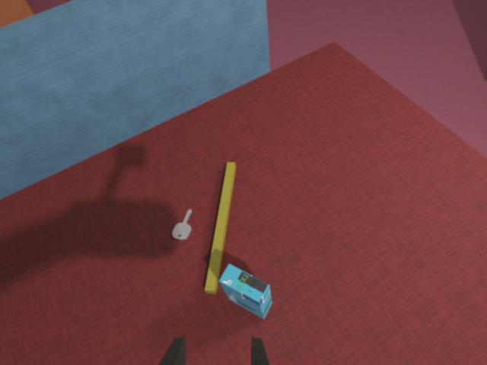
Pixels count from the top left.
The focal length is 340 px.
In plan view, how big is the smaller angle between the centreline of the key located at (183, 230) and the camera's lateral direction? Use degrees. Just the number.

74

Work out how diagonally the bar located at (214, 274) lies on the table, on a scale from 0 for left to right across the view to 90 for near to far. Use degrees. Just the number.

83

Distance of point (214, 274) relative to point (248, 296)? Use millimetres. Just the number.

90

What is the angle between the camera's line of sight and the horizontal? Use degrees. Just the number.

56

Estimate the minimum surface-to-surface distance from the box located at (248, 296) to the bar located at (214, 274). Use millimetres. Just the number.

18

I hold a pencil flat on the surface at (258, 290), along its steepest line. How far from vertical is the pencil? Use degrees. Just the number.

90

